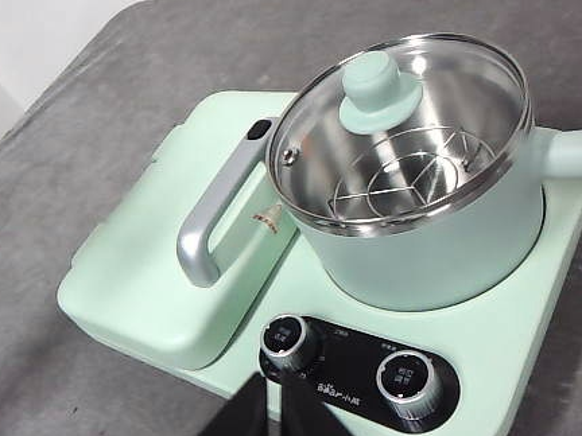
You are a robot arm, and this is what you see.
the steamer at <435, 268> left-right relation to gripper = right
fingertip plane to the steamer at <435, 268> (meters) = 0.211
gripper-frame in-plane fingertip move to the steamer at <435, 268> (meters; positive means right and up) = (0.093, -0.064)
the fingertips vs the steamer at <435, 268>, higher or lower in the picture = lower
